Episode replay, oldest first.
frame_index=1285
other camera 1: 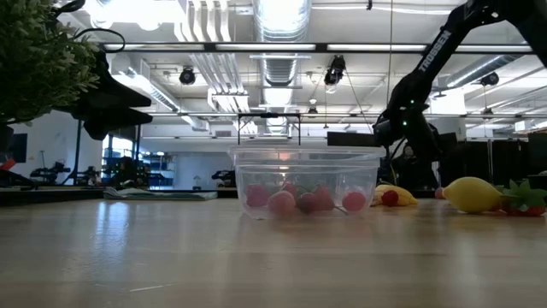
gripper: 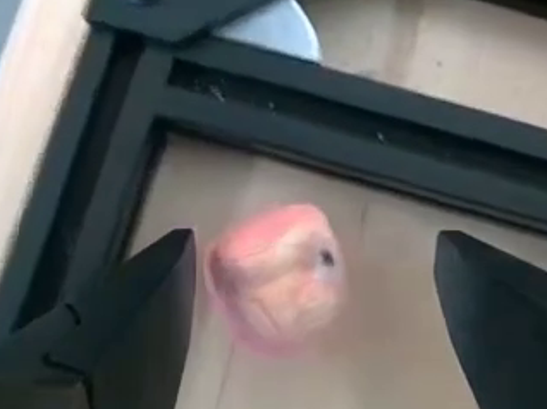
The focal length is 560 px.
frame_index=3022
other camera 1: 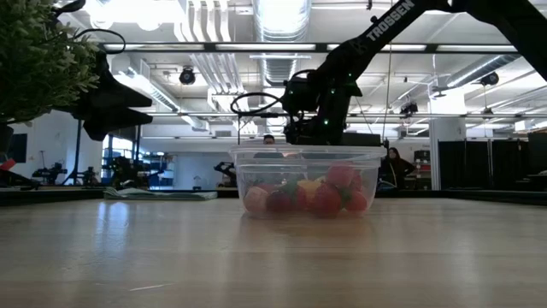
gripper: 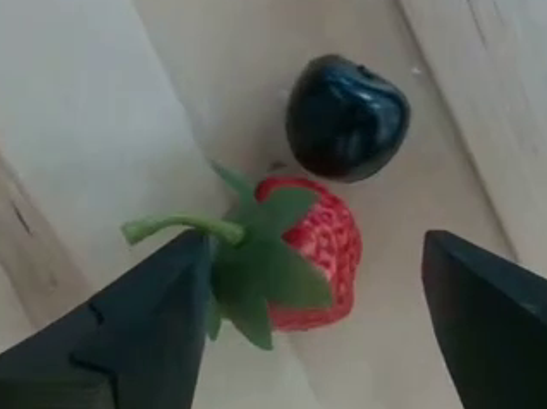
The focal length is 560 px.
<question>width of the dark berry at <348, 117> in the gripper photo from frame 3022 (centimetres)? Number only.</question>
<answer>2.4</answer>
